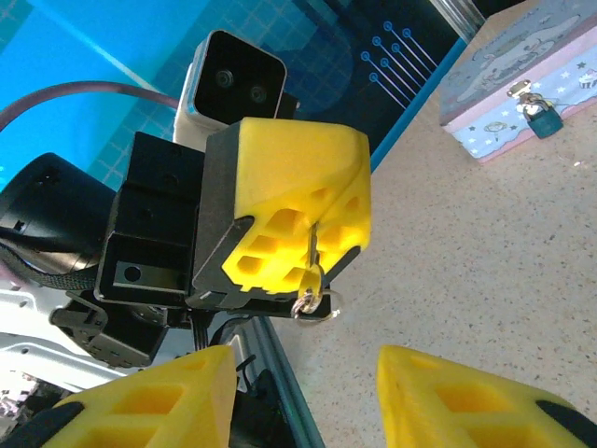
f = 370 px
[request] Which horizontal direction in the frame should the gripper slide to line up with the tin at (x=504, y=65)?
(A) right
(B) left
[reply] (A) right
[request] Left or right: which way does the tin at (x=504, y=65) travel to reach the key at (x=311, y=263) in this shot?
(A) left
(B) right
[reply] (A) left
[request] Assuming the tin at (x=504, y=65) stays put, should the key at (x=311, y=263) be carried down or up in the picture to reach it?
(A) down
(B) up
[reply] (B) up
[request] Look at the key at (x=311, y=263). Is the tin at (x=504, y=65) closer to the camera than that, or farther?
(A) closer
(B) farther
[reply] (B) farther
